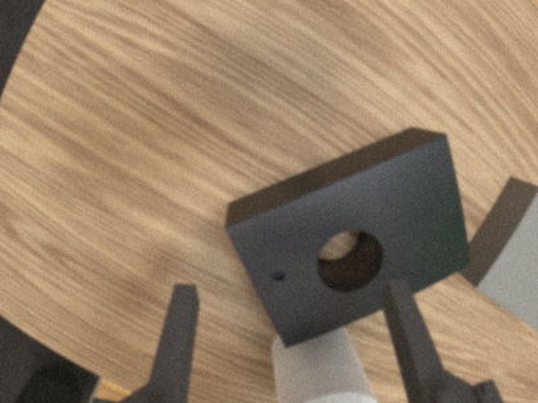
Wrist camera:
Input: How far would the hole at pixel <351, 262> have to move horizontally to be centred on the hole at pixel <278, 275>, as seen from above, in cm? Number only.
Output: 3.1
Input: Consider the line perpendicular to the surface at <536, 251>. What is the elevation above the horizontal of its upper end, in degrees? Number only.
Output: 90
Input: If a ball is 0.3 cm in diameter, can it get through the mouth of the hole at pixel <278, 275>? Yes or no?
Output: yes
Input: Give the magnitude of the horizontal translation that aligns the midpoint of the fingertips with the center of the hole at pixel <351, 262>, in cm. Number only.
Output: 2.8
